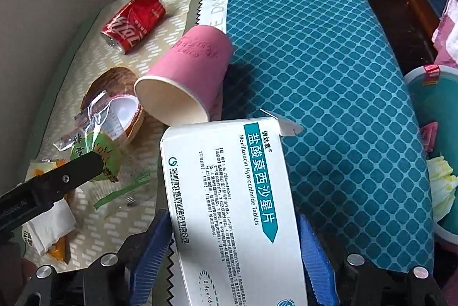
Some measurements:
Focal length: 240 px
> Is the pink paper cup more than 0.2 m wide, edge to edge? (Y/N)
N
> Between the white medicine box and the pink paper cup, which is further from where the shot was taken?
the pink paper cup
